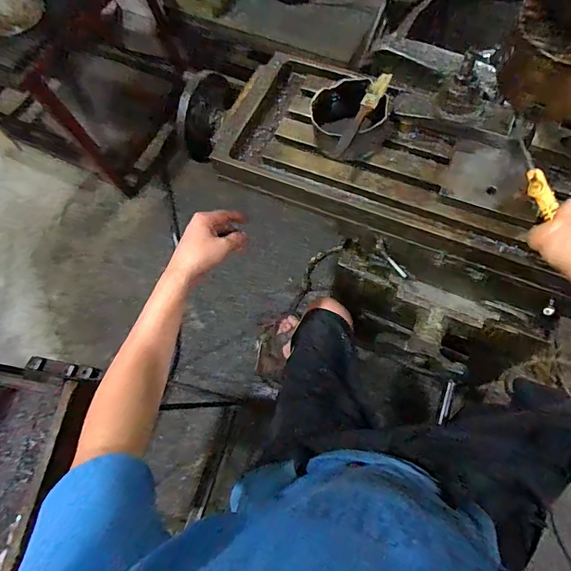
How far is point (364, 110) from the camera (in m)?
0.539
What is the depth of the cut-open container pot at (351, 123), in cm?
58.1
